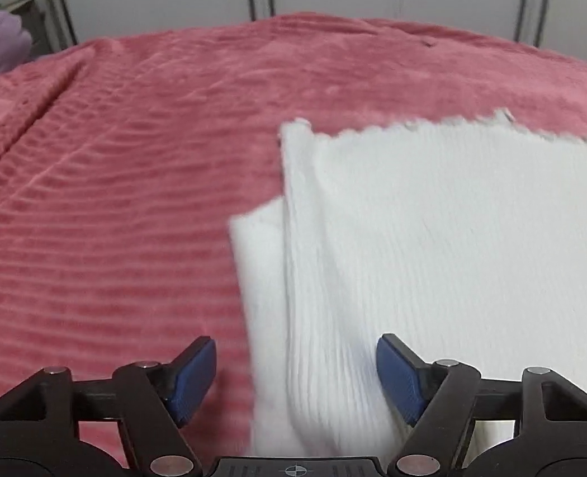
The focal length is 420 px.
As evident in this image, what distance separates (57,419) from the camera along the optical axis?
0.228 feet

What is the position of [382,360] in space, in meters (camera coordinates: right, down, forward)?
(0.031, 0.042, 0.137)

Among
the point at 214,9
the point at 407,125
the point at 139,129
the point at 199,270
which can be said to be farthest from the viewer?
the point at 214,9

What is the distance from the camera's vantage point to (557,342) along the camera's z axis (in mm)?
168

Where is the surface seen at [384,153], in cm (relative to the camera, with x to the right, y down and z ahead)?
(5.8, -5.5, 26.2)

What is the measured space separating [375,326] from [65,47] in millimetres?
1646

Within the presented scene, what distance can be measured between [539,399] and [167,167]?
0.272m

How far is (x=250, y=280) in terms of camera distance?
0.205 m

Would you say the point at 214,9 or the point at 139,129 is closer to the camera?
the point at 139,129

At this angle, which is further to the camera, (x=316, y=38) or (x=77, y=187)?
(x=316, y=38)

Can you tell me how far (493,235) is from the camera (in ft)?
0.697

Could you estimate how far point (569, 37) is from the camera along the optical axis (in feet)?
3.026

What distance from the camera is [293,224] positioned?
215mm

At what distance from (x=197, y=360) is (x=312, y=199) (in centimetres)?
13.0

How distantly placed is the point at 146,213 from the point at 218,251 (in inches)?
2.62

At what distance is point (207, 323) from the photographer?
20.6 centimetres

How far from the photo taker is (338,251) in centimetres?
20.3
